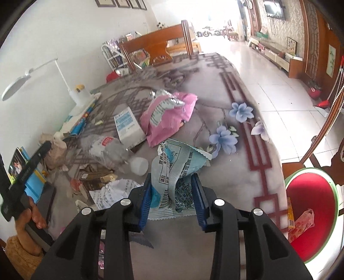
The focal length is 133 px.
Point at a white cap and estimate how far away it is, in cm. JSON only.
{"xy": [139, 165], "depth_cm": 21.5}
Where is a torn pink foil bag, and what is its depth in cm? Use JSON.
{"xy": [170, 116], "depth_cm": 23.5}
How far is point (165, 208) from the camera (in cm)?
10.7
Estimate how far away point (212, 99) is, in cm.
30.4
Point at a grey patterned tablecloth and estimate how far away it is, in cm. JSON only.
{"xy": [226, 172], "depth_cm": 19.2}
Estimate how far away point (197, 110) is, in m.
0.29
